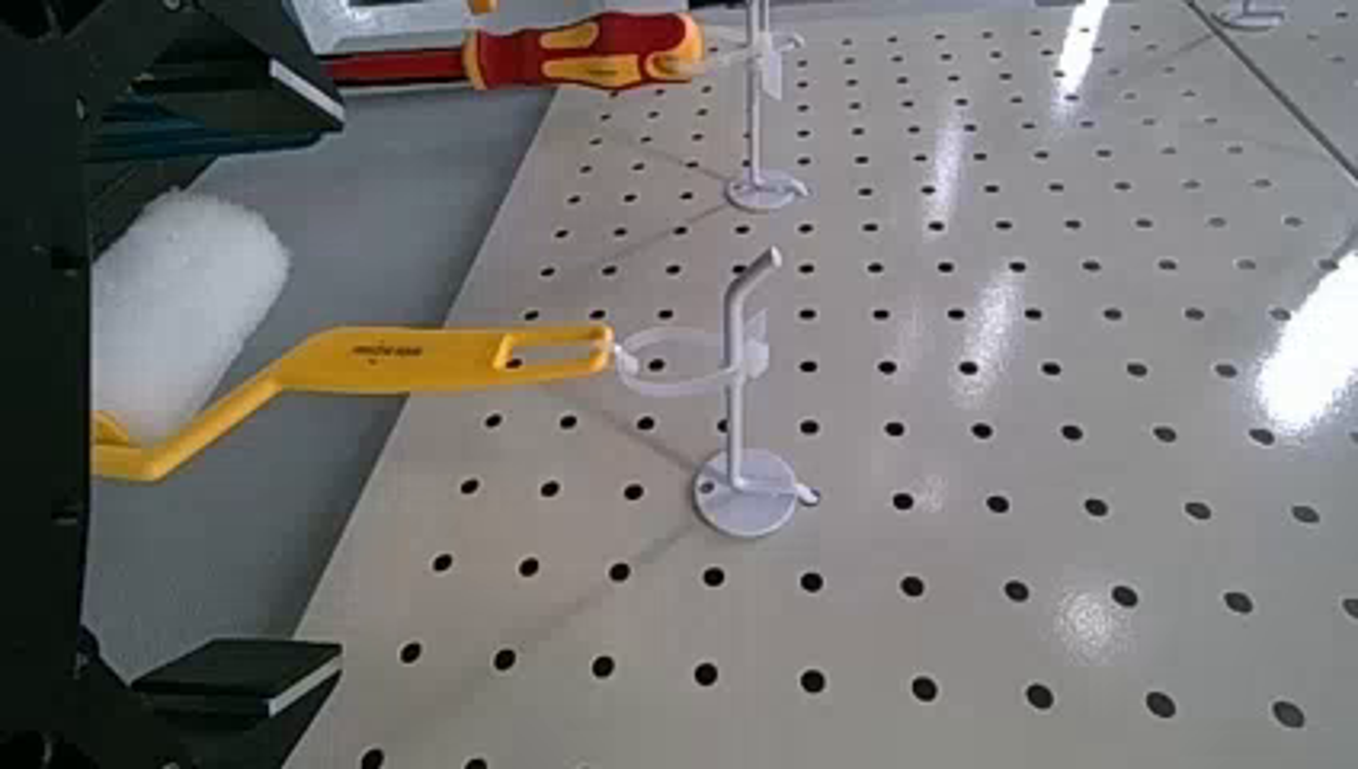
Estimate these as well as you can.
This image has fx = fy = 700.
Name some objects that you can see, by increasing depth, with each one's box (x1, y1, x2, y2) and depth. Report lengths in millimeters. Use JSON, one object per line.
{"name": "white metal hook", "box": [615, 247, 820, 538], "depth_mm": 222}
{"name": "red yellow screwdriver", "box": [327, 13, 705, 90], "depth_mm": 281}
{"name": "white metal hook", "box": [727, 0, 810, 211], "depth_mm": 337}

